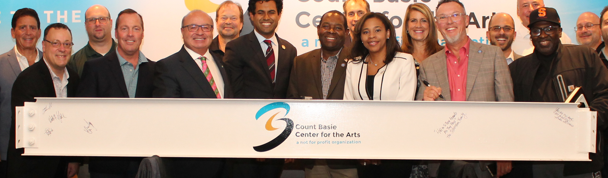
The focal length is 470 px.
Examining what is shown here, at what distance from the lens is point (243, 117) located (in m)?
2.62

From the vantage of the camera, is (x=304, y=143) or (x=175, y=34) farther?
(x=175, y=34)

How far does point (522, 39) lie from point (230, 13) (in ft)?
9.83

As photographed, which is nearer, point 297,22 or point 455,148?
point 455,148

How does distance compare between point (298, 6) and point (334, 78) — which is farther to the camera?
point (298, 6)

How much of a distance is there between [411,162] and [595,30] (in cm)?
241

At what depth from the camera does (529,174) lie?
10.5ft

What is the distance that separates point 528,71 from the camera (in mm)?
3310

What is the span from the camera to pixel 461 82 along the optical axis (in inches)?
128

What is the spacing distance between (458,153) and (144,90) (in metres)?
2.18

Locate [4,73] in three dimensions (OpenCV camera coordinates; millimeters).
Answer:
(-2459, -128, 3831)

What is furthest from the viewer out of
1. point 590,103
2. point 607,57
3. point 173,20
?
point 173,20

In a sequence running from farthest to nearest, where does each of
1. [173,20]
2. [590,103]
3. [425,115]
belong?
[173,20] > [590,103] > [425,115]

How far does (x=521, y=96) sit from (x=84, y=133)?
2.81 meters

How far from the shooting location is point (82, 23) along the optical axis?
15.8 feet

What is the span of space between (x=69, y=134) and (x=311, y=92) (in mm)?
1567

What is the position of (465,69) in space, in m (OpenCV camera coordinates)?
(1.11, -0.14, 3.28)

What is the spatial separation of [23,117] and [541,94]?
3173 mm

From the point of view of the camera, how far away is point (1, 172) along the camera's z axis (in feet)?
12.1

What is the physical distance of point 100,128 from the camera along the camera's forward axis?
8.55ft

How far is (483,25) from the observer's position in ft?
16.0

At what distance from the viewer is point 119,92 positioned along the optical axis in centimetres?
334

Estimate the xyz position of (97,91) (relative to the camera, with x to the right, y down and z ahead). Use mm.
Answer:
(-1472, 21, 3339)
